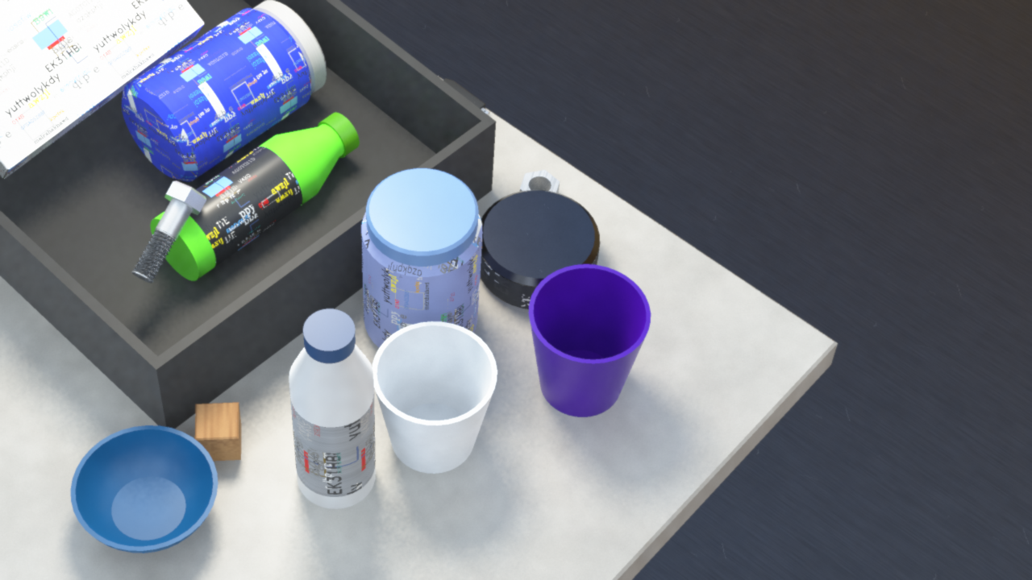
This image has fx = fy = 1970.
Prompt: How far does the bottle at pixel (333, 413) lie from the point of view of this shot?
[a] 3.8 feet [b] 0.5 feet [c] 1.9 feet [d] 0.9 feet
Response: [a]

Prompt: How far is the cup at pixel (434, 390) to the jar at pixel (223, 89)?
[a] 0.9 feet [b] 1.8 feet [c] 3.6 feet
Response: [a]

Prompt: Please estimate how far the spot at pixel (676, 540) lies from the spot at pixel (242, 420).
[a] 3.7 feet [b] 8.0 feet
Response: [a]

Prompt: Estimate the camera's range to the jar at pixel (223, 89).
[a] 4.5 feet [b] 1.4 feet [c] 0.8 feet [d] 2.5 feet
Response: [a]

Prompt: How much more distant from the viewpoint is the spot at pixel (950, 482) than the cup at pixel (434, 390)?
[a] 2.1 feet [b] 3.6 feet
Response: [b]

